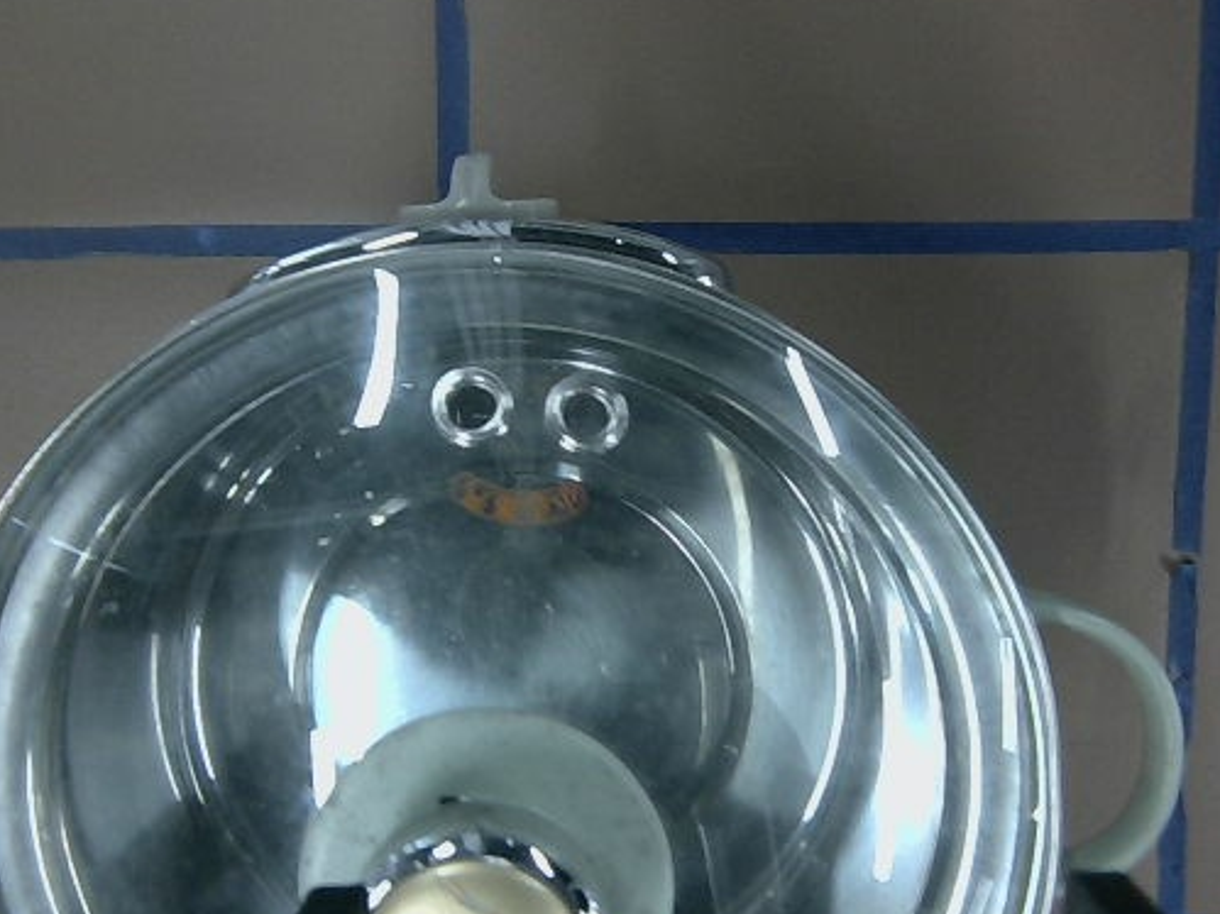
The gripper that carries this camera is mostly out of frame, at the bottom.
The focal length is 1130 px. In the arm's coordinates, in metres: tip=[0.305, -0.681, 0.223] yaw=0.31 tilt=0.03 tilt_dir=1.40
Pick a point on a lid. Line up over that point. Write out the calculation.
Lid: pixel (487, 551)
Going straight down, the gripper lands at: (661, 650)
Offset right in the picture ≈ -0.050 m
Offset up in the picture ≈ 0.031 m
Picture right, in the arm's axes = (cos(yaw), sin(yaw)) = (cos(0.31), sin(0.31)) = (0.952, 0.305)
Picture up, in the arm's axes = (-sin(yaw), cos(yaw)) = (-0.305, 0.952)
Move = offset right × picture right + offset up × picture up = -0.050 × (0.952, 0.305) + 0.031 × (-0.305, 0.952) = (-0.057, 0.014) m
New position = tip + move = (0.305, -0.681) + (-0.057, 0.014) = (0.248, -0.667) m
Length of the move = √((-0.057)² + 0.014²) = 0.059 m
Lined up to begin with (within 0.02 m)? 0.059 ≥ 0.02, so no
